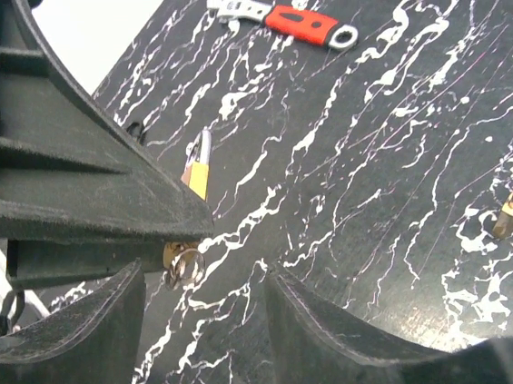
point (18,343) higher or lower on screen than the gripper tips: lower
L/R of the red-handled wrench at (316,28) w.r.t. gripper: right
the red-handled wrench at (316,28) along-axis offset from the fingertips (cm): 40.1
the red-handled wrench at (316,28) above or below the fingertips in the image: above
